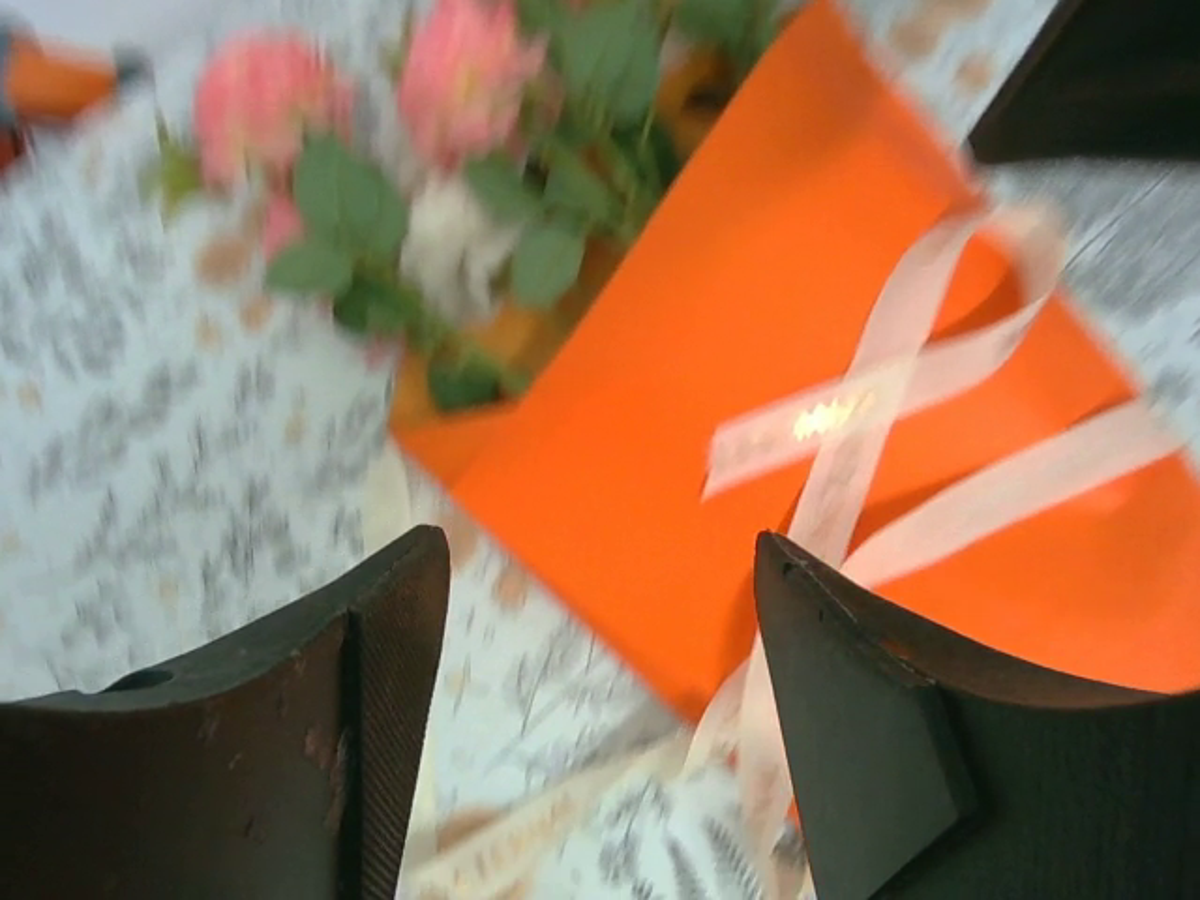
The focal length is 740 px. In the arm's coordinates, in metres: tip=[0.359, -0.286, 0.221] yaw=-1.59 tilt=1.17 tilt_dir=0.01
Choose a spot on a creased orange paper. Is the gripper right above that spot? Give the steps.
Creased orange paper: at (739, 300)
Where the gripper would land: (634, 615)
Offset right in the picture ≈ 0.048 m
Offset up in the picture ≈ 0.131 m
Picture right, in the arm's axes = (cos(yaw), sin(yaw)) = (cos(-1.59), sin(-1.59)) = (-0.019, -1.000)
Picture up, in the arm's axes = (-sin(yaw), cos(yaw)) = (1.000, -0.019)
Move = offset right * picture right + offset up * picture up = 0.048 * (-0.019, -1.000) + 0.131 * (1.000, -0.019) = (0.130, -0.050) m
New position = tip + move = (0.359, -0.286) + (0.130, -0.050) = (0.489, -0.336) m
Distance to move = sqrt(0.130^2 + (-0.050)^2) = 0.139 m
Lined up (within 0.02 m)? 0.139 >= 0.02, so no
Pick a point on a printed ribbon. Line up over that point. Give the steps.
Printed ribbon: at (839, 420)
Where the gripper would land: (634, 615)
Offset right in the picture ≈ 0.088 m
Offset up in the picture ≈ 0.080 m
Picture right, in the arm's axes = (cos(yaw), sin(yaw)) = (cos(-1.59), sin(-1.59)) = (-0.019, -1.000)
Picture up, in the arm's axes = (-sin(yaw), cos(yaw)) = (1.000, -0.019)
Move = offset right * picture right + offset up * picture up = 0.088 * (-0.019, -1.000) + 0.080 * (1.000, -0.019) = (0.078, -0.090) m
New position = tip + move = (0.359, -0.286) + (0.078, -0.090) = (0.437, -0.376) m
Distance to move = sqrt(0.078^2 + (-0.090)^2) = 0.119 m
Lined up to begin with (within 0.02 m)? 0.119 >= 0.02, so no
